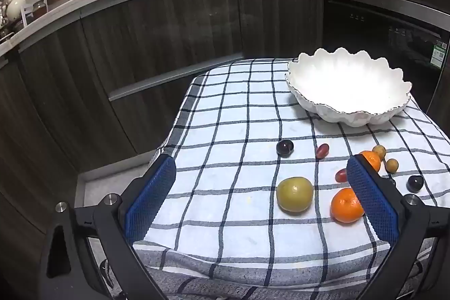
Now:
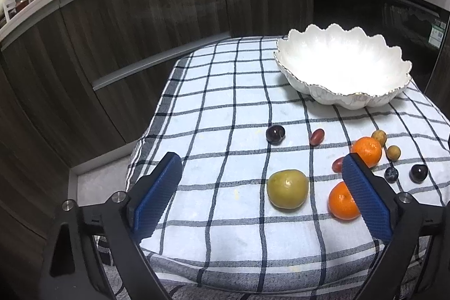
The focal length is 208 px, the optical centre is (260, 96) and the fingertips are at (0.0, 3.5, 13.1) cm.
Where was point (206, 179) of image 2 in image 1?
[221, 186]
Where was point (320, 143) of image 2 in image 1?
[325, 156]
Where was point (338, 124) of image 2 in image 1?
[341, 140]
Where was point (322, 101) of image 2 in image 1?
[328, 119]
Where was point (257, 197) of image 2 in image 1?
[267, 201]
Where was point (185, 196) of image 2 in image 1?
[202, 200]
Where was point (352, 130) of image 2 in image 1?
[355, 145]
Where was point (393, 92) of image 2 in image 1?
[392, 110]
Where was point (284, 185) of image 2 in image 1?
[291, 190]
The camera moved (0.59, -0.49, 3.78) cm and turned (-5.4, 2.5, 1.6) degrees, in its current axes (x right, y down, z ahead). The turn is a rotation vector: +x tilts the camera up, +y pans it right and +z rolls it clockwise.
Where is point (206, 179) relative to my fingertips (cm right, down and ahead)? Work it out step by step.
Same point in image 1: (221, 186)
Lens distortion: small
Without the rotation = (221, 186) rotated by (5.4, -2.5, -1.6) degrees = (215, 165)
Parallax in y = 165 - 179 = -14 px
Pixels from centre = 165 - 96 = 69 px
Depth = (focal length * move down - pixels from centre * move ahead) / parallax = (208 * (-0.49) - 69 * 3.78) / (-14) = (-101.92 - 260.82) / (-14) = -362.74 / (-14) = 25.9 cm
Right of the camera ≈ -7.2 cm
Down from the camera ≈ 11.2 cm
Offset = (right, down, depth) - fingertips = (-7.2, 11.2, 25.9) - (0.0, 3.5, 13.1) = (-7.2, 7.7, 12.8) cm
Between the fingers? no
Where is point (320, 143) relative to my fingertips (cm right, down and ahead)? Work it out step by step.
Same point in image 1: (325, 156)
Lens distortion: too large to triangulate
Depth ≈ 30.2 cm
Right of the camera ≈ 9.1 cm
Down from the camera ≈ 7.0 cm
Offset = (right, down, depth) - fingertips = (9.1, 7.0, 30.2) - (0.0, 3.5, 13.1) = (9.1, 3.5, 17.1) cm
Between the fingers? no
